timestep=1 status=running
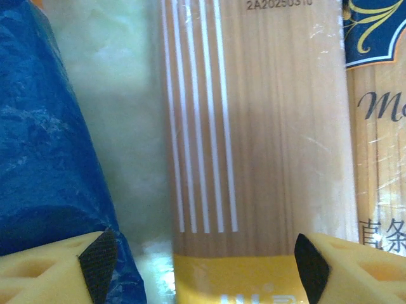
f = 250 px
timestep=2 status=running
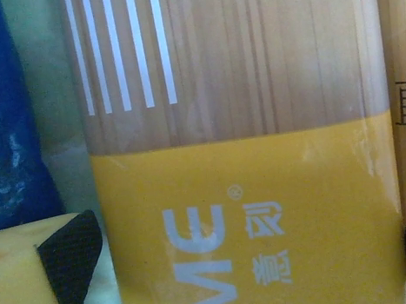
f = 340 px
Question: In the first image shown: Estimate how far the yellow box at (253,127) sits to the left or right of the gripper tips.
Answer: 1.9 centimetres right.

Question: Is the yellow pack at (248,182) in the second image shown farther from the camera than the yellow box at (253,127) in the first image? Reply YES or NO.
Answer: NO.

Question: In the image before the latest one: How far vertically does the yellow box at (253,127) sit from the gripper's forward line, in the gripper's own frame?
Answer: 3.3 centimetres up.

